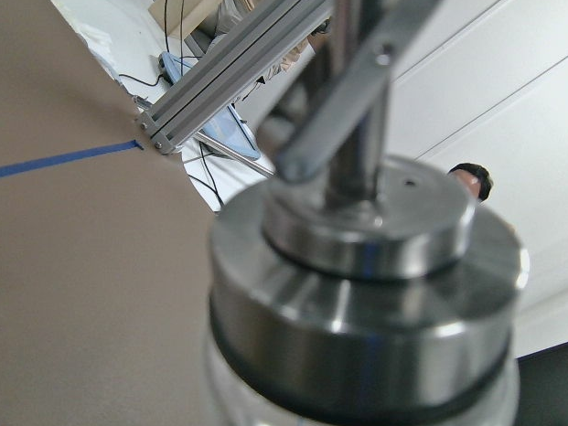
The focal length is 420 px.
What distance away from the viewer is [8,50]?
0.452 metres

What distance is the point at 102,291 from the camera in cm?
39.2

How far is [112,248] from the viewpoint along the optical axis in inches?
17.00

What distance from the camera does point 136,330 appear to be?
40.2 centimetres

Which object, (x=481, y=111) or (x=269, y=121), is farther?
(x=481, y=111)

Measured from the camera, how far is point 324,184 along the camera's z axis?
0.472 feet

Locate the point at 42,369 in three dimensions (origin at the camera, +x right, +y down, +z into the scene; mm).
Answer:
(-175, 114, 308)

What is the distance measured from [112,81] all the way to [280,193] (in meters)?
0.540

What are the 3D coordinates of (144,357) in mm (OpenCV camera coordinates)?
(-129, 134, 392)

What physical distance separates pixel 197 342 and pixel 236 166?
0.681 meters

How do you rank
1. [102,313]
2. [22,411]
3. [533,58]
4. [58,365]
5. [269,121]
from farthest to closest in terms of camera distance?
[533,58]
[102,313]
[58,365]
[22,411]
[269,121]

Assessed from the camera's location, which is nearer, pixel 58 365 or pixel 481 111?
pixel 58 365

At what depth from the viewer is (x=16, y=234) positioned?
13.66 inches

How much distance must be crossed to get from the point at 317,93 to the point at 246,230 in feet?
0.177

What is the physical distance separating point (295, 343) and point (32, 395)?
0.260m

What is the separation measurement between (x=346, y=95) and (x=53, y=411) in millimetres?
308

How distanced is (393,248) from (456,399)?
5.4 centimetres

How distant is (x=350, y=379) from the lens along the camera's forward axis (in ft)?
0.404

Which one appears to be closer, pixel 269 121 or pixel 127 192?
pixel 269 121

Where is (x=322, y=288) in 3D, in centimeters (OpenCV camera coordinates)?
(1.2, 2.3, 12.9)

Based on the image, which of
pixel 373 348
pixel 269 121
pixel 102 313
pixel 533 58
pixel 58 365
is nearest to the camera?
pixel 373 348

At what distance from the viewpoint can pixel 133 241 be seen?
46.2 centimetres

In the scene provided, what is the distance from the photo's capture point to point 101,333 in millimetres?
367
